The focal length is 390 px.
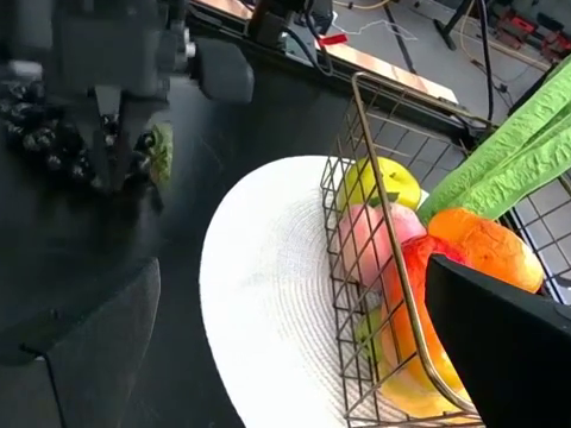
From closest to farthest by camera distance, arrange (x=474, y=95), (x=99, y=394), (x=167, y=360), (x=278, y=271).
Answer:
(x=99, y=394)
(x=167, y=360)
(x=278, y=271)
(x=474, y=95)

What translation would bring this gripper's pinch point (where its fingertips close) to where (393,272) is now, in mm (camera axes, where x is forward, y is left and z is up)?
(135, -63, -18)

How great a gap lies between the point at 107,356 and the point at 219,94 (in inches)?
8.26

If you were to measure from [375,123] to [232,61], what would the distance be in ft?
1.172

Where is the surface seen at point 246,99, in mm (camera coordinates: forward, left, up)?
(264, 27, 79)

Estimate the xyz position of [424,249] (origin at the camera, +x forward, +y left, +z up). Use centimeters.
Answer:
(24.7, -8.6, -2.2)

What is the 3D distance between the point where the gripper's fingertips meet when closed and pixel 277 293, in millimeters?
207

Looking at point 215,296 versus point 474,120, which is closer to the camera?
point 215,296

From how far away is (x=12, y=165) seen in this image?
288mm

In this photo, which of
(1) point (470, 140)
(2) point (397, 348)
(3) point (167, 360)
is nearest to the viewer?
(2) point (397, 348)

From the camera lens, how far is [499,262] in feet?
0.946

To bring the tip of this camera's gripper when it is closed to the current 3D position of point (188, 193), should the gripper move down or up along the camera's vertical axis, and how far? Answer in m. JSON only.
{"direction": "up", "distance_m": 0.037}

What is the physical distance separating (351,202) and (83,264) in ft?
0.751

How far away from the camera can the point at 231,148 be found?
40.6 centimetres

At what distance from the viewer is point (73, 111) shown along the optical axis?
0.236 m

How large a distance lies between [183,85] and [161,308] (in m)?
0.285

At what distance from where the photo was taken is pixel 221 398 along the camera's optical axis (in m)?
0.244

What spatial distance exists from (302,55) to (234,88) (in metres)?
0.358

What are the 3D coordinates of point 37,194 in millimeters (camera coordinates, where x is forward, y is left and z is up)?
(282, 189, 15)

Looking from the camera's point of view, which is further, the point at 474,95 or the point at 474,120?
the point at 474,95

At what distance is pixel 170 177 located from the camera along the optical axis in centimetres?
34.6

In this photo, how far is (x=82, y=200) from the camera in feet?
0.967

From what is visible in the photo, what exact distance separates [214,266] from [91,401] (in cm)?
23.5

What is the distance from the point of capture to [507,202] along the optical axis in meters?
0.357

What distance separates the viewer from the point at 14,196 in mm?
273

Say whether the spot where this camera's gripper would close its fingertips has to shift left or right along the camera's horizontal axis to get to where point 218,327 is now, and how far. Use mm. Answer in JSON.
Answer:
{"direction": "left", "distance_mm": 52}

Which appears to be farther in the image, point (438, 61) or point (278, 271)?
point (438, 61)
